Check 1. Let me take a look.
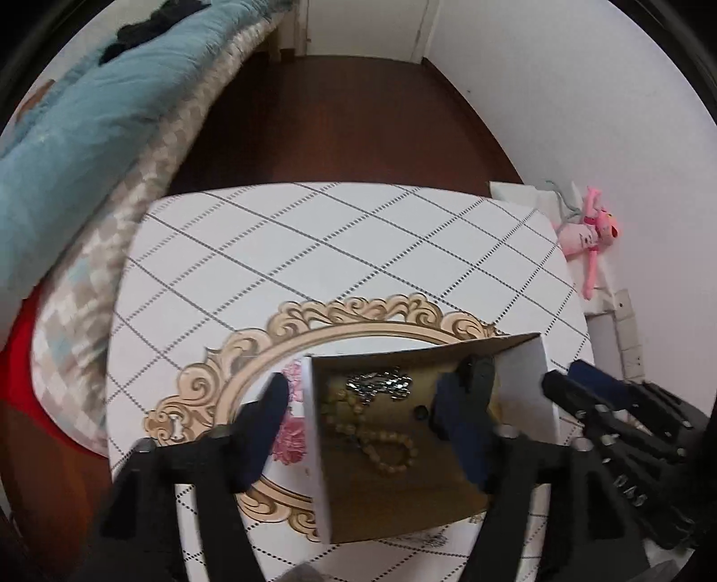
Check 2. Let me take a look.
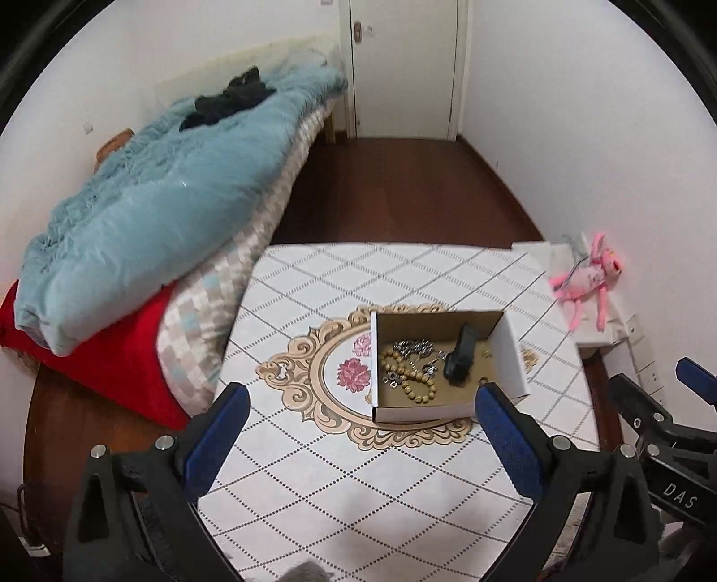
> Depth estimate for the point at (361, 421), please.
31.6 cm or so.
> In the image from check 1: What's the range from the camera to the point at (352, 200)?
The depth is 28.4 cm.
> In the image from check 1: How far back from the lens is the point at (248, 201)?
26.8 cm from the camera.
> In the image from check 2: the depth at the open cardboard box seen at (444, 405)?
I'd estimate 25.9 cm.
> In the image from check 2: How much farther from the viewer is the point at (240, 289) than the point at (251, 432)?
Approximately 17.7 cm.
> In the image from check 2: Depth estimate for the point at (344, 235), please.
Maybe 121.1 cm.
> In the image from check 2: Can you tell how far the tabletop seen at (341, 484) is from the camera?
26.9 cm.
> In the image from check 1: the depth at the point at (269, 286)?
It's 23.7 cm away.
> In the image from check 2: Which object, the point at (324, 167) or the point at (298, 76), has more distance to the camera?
The point at (324, 167) is further.
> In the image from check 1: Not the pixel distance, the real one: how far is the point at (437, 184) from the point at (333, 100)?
Best guess: 70.9 cm.
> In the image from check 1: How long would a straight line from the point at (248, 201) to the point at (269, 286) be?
It comes to 10.9 cm.
